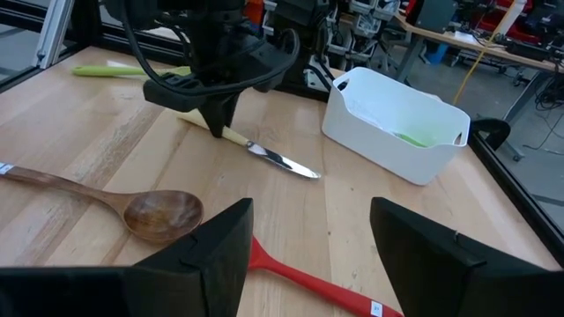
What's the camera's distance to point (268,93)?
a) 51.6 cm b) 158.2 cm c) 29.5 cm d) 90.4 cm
a)
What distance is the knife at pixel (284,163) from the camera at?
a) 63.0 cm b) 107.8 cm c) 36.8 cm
c)
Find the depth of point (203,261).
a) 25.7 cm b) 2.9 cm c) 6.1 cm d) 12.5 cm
c)
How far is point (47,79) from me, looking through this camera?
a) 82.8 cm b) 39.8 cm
b)
